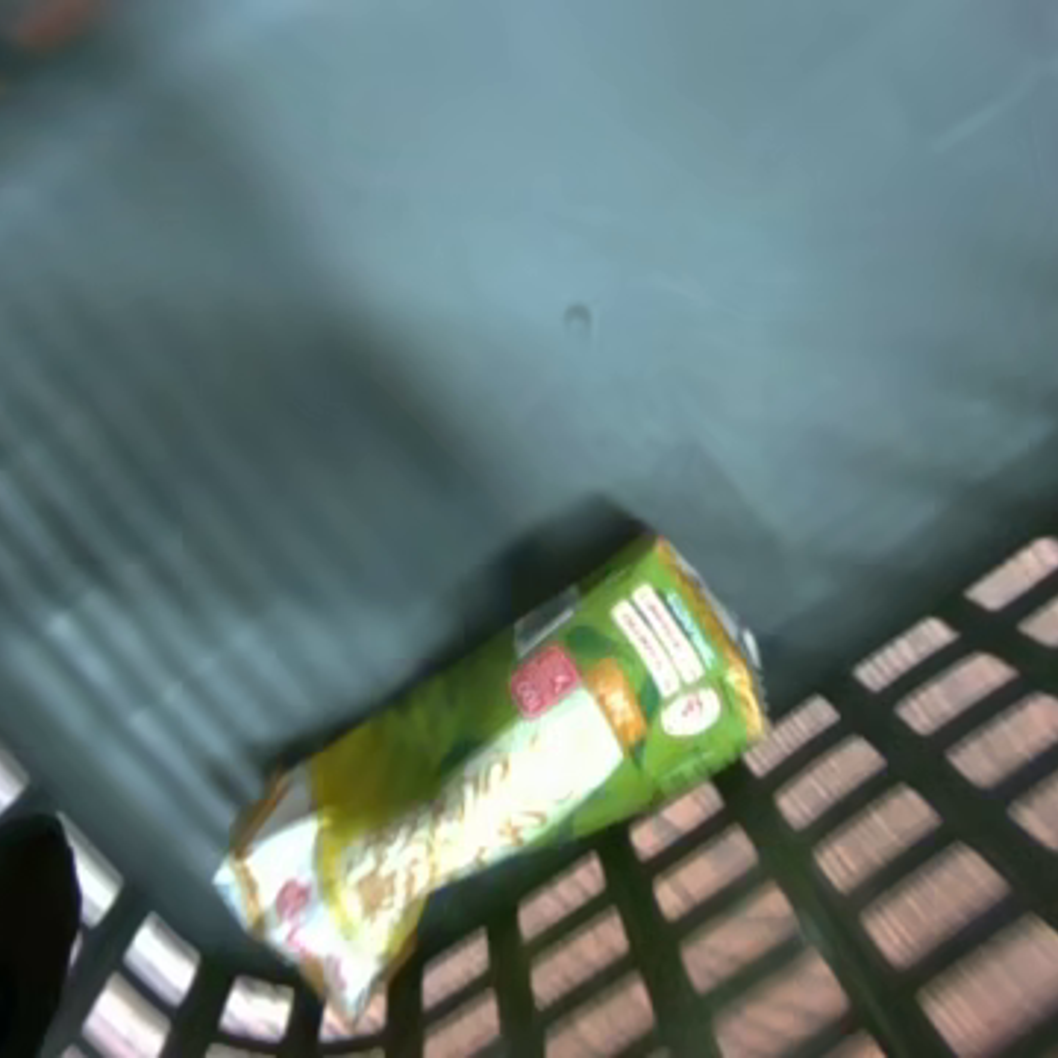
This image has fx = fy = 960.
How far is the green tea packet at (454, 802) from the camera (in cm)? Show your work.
Physical size ≈ 12.9 cm
Edges: (258, 936), (729, 616)
Apparent size = √((729 − 258)² + (936 − 616)²) = 569 px
Distance = focal length × physical size ÷ apparent size = 960 × 12.9 ÷ 569 = 21.8 cm
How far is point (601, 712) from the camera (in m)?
0.212
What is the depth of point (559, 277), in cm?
24.1
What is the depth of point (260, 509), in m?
0.242
